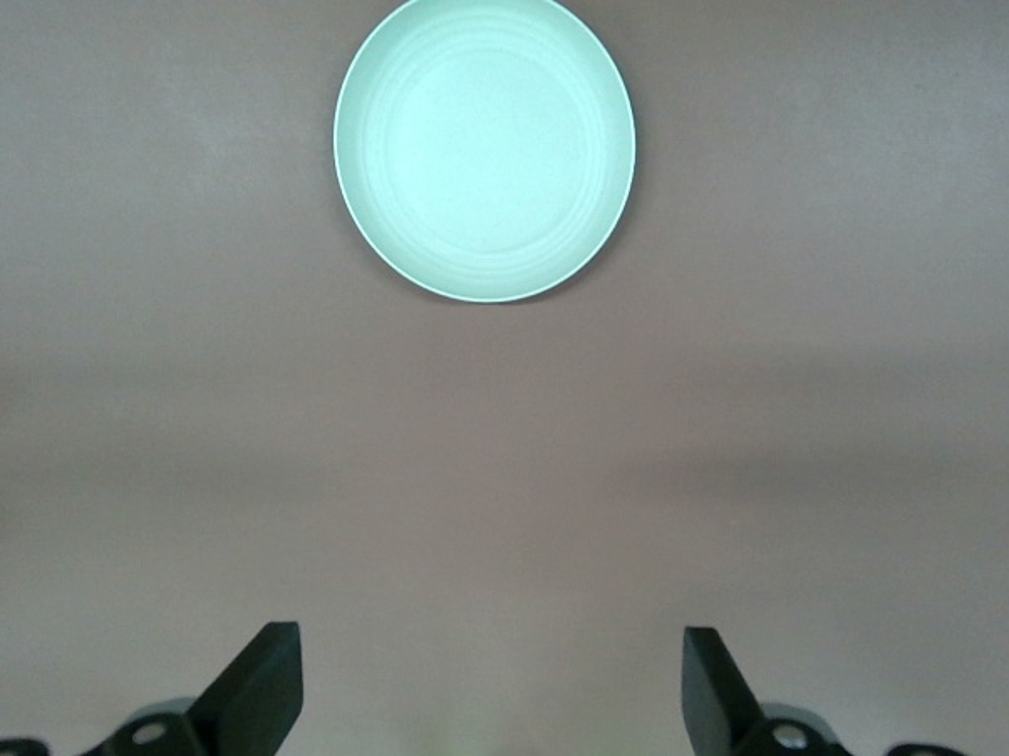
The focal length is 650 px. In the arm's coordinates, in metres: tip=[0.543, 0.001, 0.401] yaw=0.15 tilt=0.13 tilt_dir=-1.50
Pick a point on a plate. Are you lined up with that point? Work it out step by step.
Plate: pixel (486, 138)
Spot straight below the gripper: (527, 358)
Offset right in the picture ≈ -0.029 m
Offset up in the picture ≈ 0.175 m
Picture right, in the arm's axes = (cos(yaw), sin(yaw)) = (cos(0.15), sin(0.15)) = (0.989, 0.149)
Picture up, in the arm's axes = (-sin(yaw), cos(yaw)) = (-0.149, 0.989)
Move = offset right · picture right + offset up · picture up = -0.029 · (0.989, 0.149) + 0.175 · (-0.149, 0.989) = (-0.055, 0.169) m
Target = tip + move = (0.543, 0.001) + (-0.055, 0.169) = (0.488, 0.170) m
Distance to move = √((-0.055)² + 0.169²) = 0.178 m
Lined up (within 0.02 m)? 0.178 ≥ 0.02, so no
